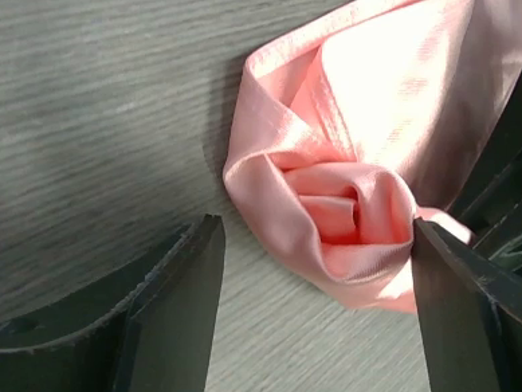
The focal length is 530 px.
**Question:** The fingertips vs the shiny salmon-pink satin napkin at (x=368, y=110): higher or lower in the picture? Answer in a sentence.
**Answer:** The fingertips are lower in the picture.

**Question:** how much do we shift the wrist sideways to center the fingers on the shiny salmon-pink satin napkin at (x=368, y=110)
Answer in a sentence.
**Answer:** I'd say 0.019 m right.

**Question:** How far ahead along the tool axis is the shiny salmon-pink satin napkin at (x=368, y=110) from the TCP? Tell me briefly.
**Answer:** About 0.060 m along the axis.

